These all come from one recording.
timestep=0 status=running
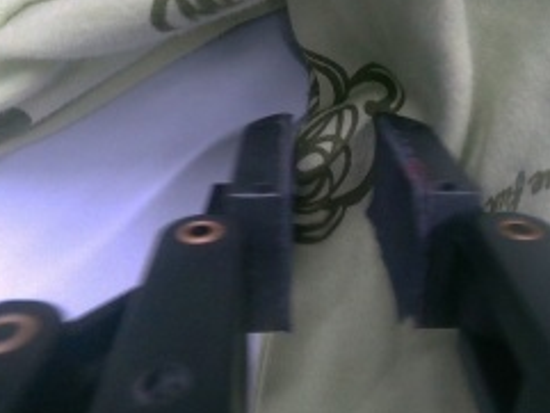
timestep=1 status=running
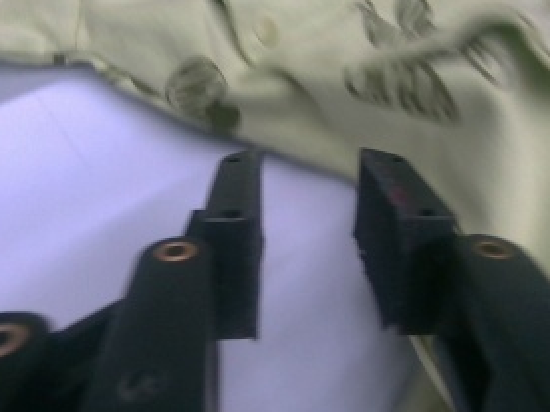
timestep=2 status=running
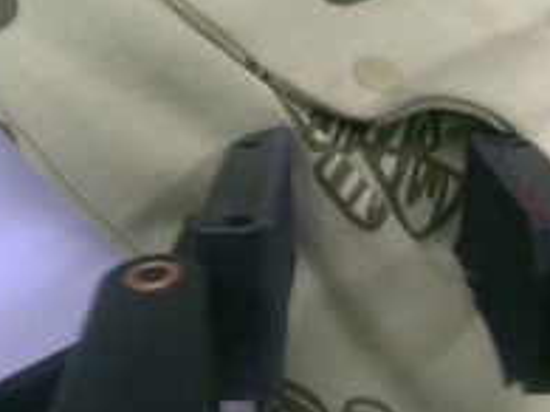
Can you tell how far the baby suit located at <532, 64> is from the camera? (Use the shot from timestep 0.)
9.5 cm

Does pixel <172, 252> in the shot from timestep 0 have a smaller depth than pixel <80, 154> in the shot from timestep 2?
yes

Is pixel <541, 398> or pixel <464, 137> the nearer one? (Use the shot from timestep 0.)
pixel <541, 398>

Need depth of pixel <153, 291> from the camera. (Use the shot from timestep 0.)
6.6 cm

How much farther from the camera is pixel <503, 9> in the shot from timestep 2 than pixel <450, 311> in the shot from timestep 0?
3.4 cm

